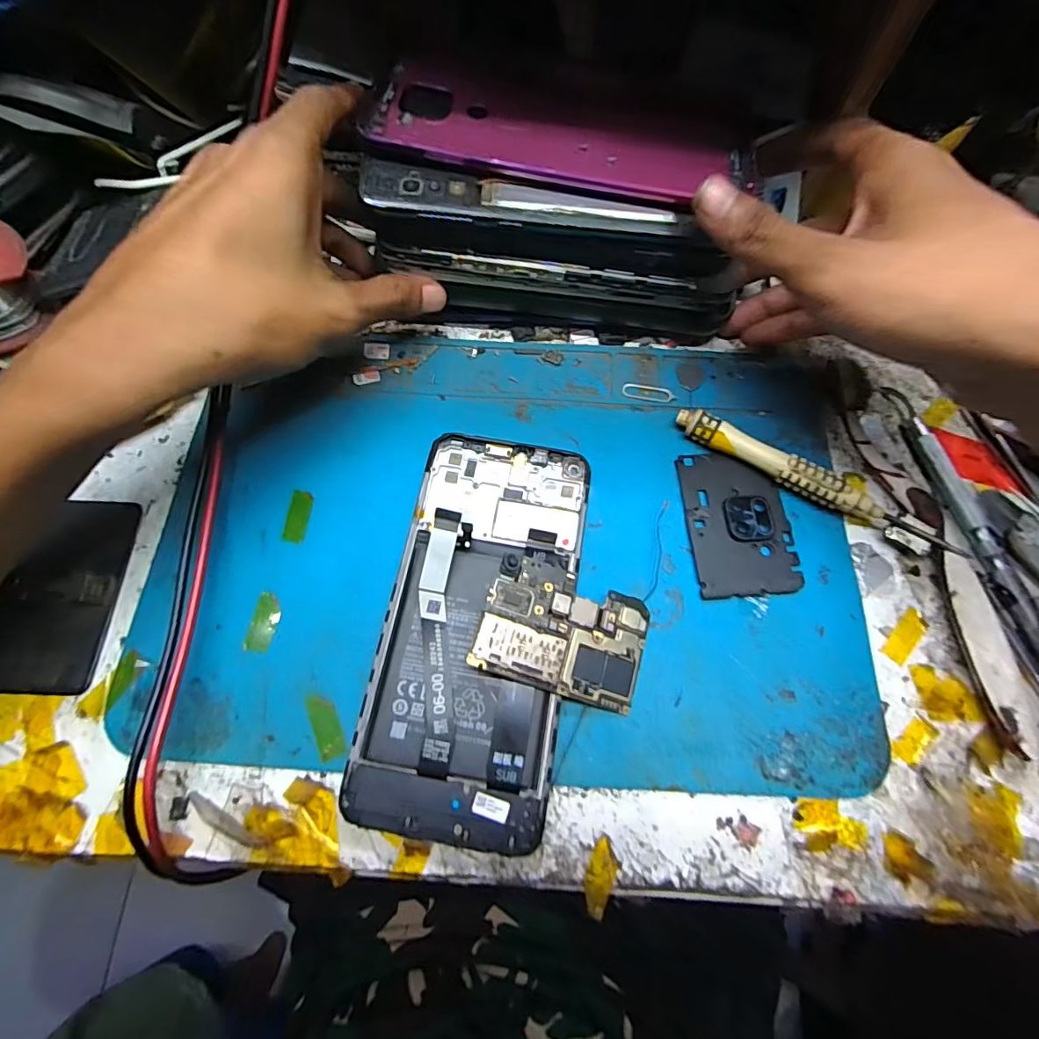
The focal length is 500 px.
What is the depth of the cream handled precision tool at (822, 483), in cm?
22.1
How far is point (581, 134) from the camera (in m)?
0.206
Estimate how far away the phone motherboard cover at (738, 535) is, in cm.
22.1
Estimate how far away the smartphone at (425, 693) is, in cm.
19.4
